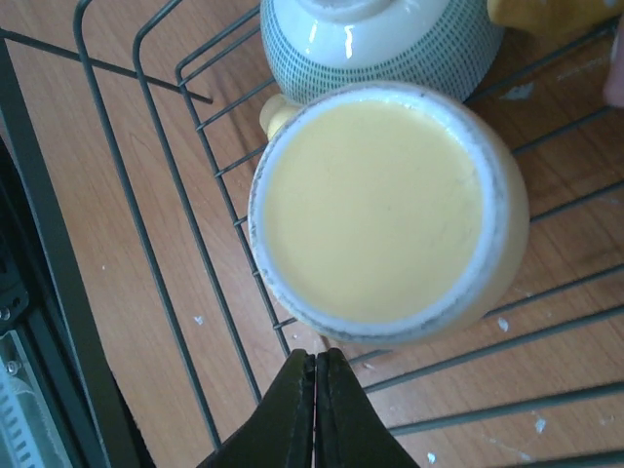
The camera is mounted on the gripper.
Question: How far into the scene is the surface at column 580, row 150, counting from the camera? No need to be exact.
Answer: 7 inches

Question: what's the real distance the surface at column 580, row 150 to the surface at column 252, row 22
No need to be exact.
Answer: 8 inches

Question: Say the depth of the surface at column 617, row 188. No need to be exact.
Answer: 6 inches

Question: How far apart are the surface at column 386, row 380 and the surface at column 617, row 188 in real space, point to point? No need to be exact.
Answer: 5 inches

